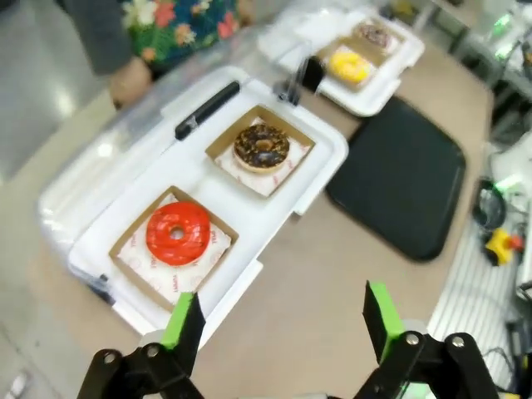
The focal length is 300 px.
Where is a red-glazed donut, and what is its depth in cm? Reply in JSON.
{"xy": [187, 216], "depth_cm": 41.9}
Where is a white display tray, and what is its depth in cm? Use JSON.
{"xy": [318, 28], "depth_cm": 50.7}
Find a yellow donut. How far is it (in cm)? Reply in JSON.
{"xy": [350, 66], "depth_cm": 60.7}
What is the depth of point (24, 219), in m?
1.121
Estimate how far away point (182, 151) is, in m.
0.495
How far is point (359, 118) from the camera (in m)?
0.593
